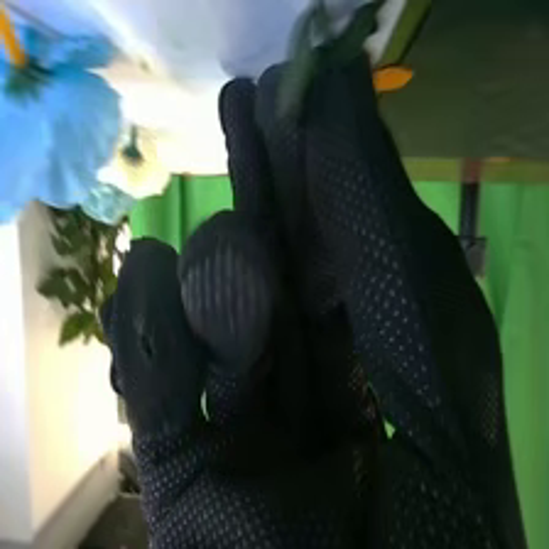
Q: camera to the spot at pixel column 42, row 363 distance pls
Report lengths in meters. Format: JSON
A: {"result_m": 2.38}
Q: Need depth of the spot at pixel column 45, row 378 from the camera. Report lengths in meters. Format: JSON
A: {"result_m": 2.41}
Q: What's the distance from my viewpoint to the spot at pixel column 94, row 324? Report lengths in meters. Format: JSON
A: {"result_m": 2.55}
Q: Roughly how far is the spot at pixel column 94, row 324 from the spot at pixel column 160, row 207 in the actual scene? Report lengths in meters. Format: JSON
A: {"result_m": 1.80}
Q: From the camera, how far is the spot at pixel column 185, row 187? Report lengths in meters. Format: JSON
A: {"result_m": 1.25}
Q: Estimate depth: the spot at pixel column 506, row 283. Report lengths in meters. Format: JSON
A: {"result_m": 1.09}
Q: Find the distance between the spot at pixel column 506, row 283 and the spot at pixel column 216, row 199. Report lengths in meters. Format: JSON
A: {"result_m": 1.21}
